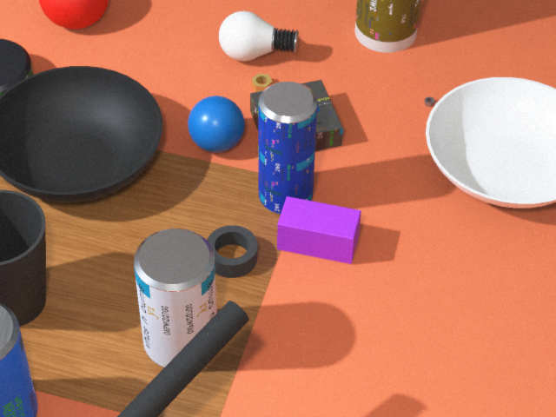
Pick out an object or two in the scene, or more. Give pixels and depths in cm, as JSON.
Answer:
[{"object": "bulb", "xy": [254, 36], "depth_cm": 134.4}, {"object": "bowl", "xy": [498, 141], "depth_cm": 130.1}]

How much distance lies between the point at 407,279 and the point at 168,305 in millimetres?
256

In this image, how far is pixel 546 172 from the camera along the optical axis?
1273mm

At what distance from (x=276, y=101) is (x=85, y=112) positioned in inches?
9.98

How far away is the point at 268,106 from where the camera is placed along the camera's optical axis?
3.756 ft

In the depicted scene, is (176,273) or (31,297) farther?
(31,297)

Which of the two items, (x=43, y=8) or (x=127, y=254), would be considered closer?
(x=127, y=254)

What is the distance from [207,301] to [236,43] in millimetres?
378

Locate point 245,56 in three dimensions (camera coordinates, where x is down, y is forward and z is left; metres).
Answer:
(-0.161, 1.355, 0.035)

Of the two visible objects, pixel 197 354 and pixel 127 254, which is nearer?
pixel 197 354

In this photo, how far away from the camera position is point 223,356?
1129 millimetres

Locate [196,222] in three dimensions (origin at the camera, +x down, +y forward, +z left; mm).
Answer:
(14, 1230, 78)

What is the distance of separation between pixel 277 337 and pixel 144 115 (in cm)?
28.4

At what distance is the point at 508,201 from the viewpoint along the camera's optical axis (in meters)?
1.20

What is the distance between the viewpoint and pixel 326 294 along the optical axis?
117.6cm

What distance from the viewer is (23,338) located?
1.14 m

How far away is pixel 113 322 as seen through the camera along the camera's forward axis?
1.15 meters

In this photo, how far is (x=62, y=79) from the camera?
4.275ft
